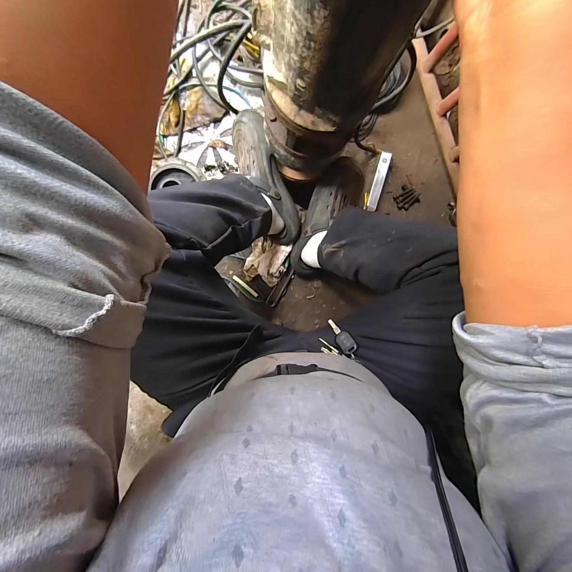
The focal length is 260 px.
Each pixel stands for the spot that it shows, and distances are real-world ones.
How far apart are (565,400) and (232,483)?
8.85 inches

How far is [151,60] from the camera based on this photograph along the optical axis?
138mm

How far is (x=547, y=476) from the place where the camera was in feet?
0.527

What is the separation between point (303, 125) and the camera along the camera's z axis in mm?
385

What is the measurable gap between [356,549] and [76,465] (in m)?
0.167

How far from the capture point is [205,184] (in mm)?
500

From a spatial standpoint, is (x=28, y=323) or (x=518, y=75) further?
(x=518, y=75)

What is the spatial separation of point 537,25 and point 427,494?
0.300 metres

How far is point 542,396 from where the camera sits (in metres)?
0.180

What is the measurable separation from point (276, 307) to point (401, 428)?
1.705 ft

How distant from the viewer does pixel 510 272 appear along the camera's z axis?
18.4cm

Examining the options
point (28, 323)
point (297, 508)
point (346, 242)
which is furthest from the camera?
point (346, 242)

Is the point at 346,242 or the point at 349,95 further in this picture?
the point at 346,242

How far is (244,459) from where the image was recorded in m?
0.189

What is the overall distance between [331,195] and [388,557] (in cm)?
59.0

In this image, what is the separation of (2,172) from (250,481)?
8.28 inches

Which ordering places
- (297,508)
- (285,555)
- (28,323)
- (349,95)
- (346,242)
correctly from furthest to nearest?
(346,242) → (349,95) → (297,508) → (285,555) → (28,323)

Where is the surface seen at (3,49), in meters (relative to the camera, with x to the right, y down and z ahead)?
(-0.101, -0.085, 0.095)

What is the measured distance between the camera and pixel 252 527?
15.0 cm

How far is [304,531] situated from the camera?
0.526 feet

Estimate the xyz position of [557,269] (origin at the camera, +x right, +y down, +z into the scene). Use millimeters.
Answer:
(171, -10, 167)

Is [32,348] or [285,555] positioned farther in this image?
[285,555]

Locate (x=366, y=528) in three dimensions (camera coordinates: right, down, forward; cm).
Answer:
(5.2, 15.4, 16.8)
